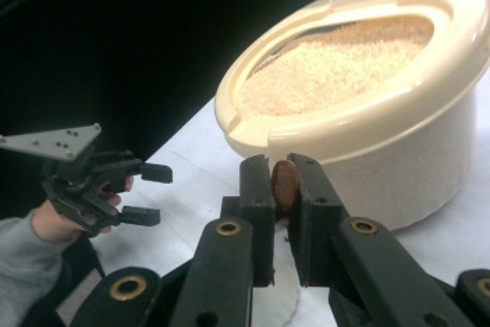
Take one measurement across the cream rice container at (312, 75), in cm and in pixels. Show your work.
Real span ≈ 17.8 cm
Edge pixels: (216, 112), (473, 112)
Span in the image = 473 − 216 = 257 px
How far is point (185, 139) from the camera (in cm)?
56.9
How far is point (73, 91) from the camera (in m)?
1.016
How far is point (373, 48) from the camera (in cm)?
23.4
